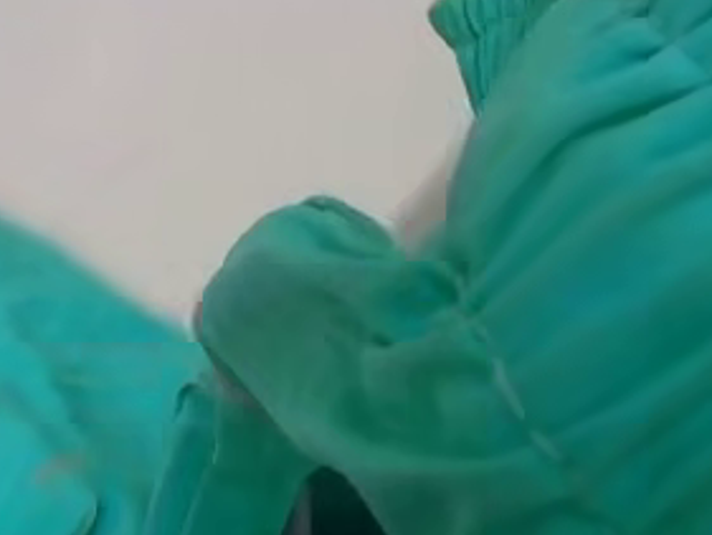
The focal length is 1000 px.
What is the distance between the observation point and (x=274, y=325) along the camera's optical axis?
0.258 feet

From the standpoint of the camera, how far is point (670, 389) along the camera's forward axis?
0.06 m

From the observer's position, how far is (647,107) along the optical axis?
69mm

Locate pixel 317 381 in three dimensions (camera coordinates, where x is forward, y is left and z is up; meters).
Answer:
(0.073, 0.003, -0.008)

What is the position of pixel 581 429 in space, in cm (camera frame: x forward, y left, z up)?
(6.0, -1.4, -1.0)

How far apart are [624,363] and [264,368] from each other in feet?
0.10

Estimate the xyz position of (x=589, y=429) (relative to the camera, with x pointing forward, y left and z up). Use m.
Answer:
(0.060, -0.014, -0.010)

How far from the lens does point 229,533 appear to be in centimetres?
10.4

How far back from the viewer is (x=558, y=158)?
0.07 m

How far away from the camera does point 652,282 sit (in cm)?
6.2

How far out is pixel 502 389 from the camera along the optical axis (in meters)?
0.06

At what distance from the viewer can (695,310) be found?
6.1 centimetres

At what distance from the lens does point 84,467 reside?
197mm
